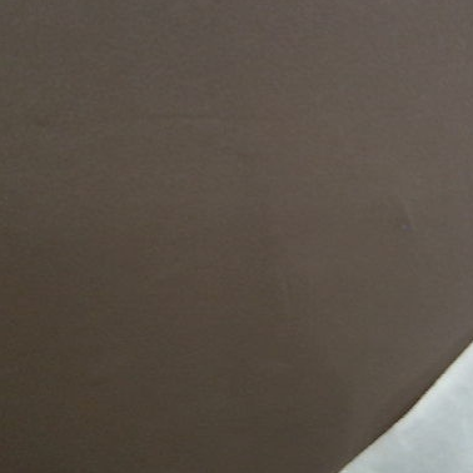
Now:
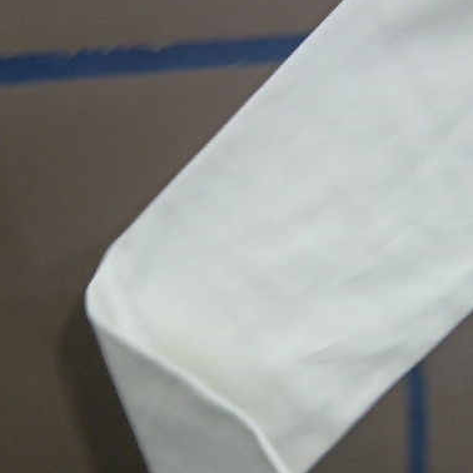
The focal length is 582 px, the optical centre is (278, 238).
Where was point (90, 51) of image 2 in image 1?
out of view
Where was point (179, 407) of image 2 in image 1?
out of view
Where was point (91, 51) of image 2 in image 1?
out of view
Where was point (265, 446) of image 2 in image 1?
out of view
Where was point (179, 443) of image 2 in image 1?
out of view
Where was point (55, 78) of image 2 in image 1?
out of view
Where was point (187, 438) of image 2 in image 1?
out of view
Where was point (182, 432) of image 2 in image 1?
out of view
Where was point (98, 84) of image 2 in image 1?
out of view
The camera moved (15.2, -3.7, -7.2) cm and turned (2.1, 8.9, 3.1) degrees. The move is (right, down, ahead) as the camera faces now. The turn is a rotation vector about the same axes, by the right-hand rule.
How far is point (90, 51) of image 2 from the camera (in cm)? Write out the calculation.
In image 1: out of view, so can't triangulate
Depth by eye ≈ 22.0 cm
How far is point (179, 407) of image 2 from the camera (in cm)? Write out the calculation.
In image 1: out of view, so can't triangulate
Depth by eye ≈ 22.0 cm
